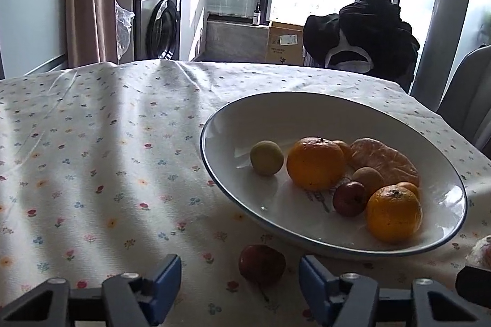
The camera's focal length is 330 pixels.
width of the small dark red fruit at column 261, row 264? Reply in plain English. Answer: 27 millimetres wide.
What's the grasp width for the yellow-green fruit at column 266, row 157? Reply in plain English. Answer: About 25 millimetres.
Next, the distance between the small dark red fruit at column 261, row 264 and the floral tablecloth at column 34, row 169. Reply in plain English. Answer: Roughly 206 millimetres in a straight line.
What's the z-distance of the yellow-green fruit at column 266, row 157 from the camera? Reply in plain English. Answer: Looks like 248 millimetres.
